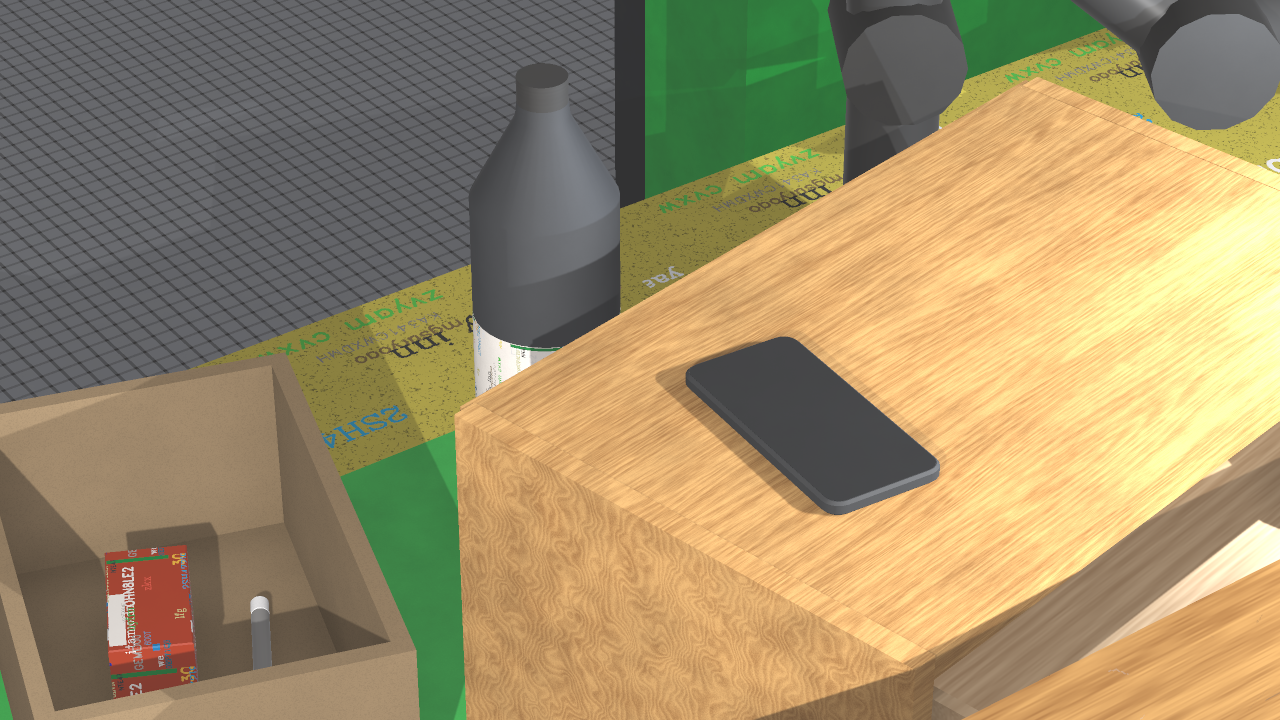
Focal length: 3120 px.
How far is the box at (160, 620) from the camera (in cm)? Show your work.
Real size ≈ 4.8 cm
Edge pixels: (107, 625), (193, 617)
Apparent size = √((193 - 107)² + (625 - 617)²) = 86 px
Distance from the camera = focal length · real size / apparent size = 3120 · 4.8 / 86 = 174.1 cm
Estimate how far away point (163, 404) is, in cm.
185.7
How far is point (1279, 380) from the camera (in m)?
1.62
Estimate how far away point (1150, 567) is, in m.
1.68
